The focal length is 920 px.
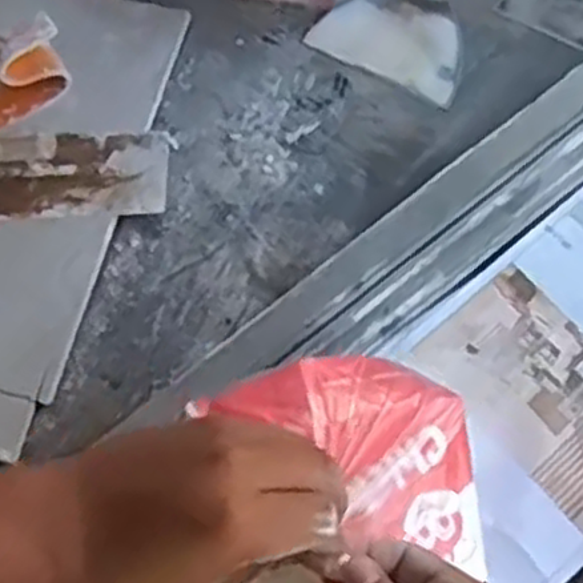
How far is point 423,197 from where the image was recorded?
75.6cm

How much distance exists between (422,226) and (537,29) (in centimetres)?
22.7

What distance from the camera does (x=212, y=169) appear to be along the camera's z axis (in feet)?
2.599

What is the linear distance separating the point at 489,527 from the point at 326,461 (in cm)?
29.3

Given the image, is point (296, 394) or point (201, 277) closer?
point (296, 394)

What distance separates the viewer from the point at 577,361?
2.321ft

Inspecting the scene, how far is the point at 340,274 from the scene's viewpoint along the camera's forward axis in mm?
731

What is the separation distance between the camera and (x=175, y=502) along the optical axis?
1.310ft

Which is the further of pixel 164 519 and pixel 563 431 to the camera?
pixel 563 431

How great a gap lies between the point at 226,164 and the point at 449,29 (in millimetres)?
234

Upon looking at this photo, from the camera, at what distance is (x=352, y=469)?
486 millimetres

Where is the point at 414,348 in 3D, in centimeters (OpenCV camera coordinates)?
(9.6, 4.4, 71.5)

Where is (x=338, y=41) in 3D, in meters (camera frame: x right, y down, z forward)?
(0.043, -0.225, 0.829)

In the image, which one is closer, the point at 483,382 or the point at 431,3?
the point at 483,382

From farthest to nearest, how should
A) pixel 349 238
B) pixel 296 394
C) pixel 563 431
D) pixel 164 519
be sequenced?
pixel 349 238, pixel 563 431, pixel 296 394, pixel 164 519

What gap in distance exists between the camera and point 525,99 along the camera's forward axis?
0.781 m

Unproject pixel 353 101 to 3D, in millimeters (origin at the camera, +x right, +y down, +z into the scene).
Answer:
(55, -167, 810)

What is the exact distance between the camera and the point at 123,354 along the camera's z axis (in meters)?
0.741

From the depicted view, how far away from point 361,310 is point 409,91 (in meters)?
0.215

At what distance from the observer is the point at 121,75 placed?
82.2cm

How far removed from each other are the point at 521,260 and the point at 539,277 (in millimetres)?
20

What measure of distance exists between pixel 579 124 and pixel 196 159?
32.7 cm

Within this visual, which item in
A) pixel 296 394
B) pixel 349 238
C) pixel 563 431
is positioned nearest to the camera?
pixel 296 394
